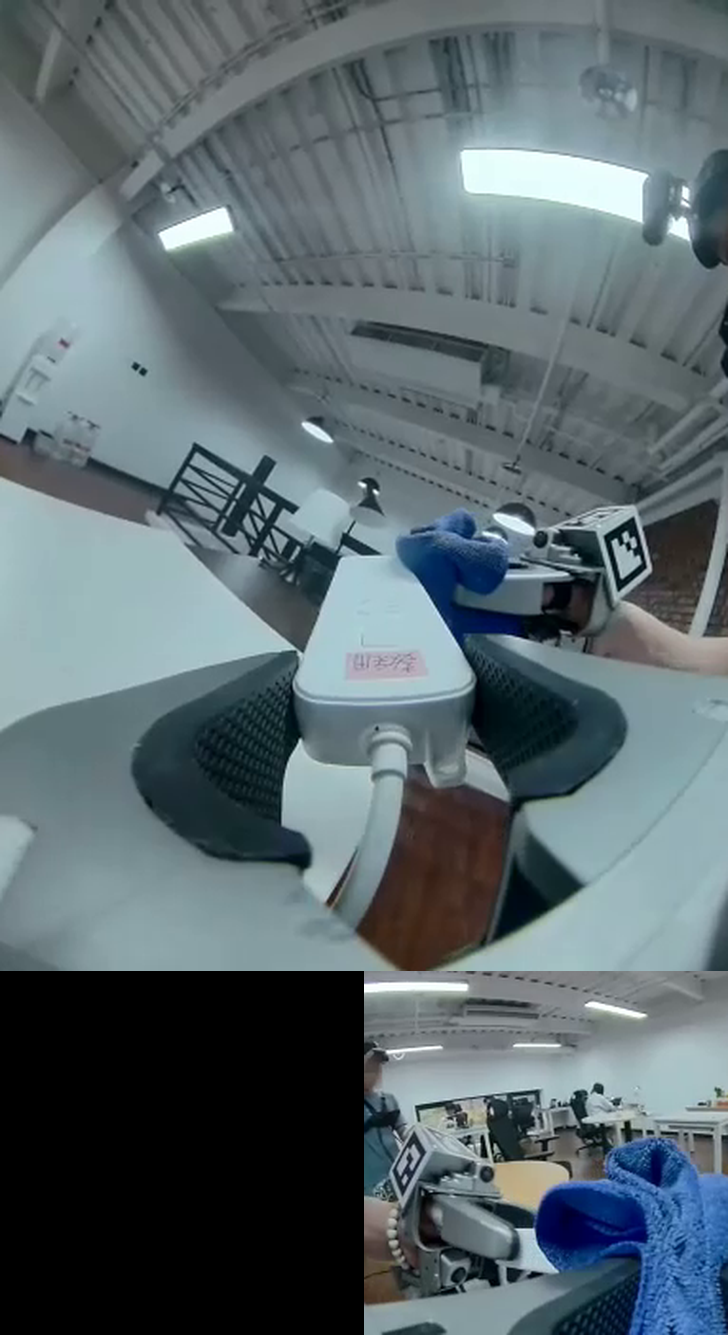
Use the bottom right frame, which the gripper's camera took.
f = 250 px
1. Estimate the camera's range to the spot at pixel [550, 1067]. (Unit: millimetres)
7201 millimetres
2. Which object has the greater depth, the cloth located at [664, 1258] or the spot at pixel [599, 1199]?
the spot at pixel [599, 1199]
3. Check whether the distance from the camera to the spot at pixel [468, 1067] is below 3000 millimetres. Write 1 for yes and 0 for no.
0
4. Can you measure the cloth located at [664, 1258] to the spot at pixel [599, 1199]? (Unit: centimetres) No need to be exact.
4 centimetres
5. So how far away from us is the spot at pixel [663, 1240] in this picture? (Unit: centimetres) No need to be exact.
9 centimetres
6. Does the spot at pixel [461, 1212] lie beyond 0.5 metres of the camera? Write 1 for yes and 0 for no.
0
